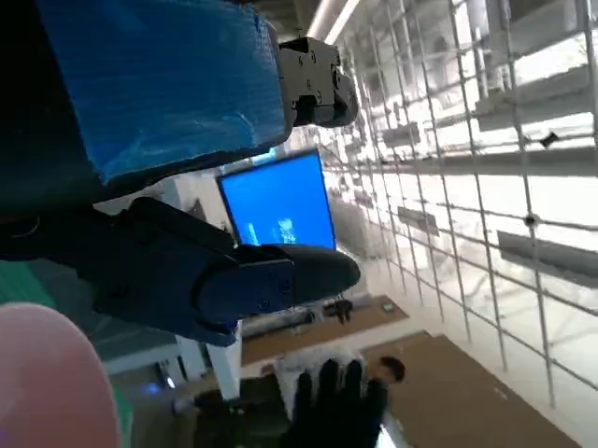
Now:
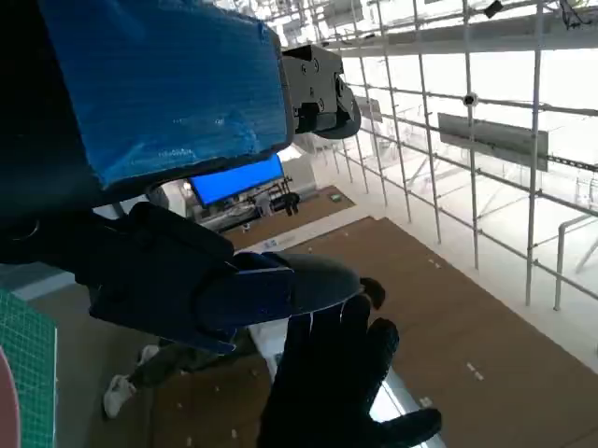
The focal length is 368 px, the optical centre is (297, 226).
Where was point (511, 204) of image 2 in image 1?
[588, 334]
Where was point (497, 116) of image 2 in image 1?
[563, 238]
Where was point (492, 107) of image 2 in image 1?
[556, 229]
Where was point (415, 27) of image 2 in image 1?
[471, 152]
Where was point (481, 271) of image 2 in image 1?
[559, 411]
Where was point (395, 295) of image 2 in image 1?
[455, 426]
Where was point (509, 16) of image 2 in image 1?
[567, 146]
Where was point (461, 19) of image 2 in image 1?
[517, 146]
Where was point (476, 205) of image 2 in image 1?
[546, 330]
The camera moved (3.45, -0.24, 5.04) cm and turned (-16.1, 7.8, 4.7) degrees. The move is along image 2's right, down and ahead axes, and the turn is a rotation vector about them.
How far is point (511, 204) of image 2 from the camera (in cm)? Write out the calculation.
Same point in image 1: (588, 334)
Lens distortion: small
With the camera's turn undone = (588, 334) rotated by (16.1, -7.8, -4.7) degrees = (510, 204)
Shift in x = 510 - 511 = -1 px, too small to triangulate
Estimated depth ≈ 285.2 cm
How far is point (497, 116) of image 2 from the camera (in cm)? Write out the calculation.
Same point in image 1: (563, 238)
Lens distortion: small
With the camera's turn undone = (563, 238) rotated by (16.1, -7.8, -4.7) degrees = (497, 117)
Shift in y = 117 - 116 = 1 px, too small to triangulate
Estimated depth ≈ 265.8 cm
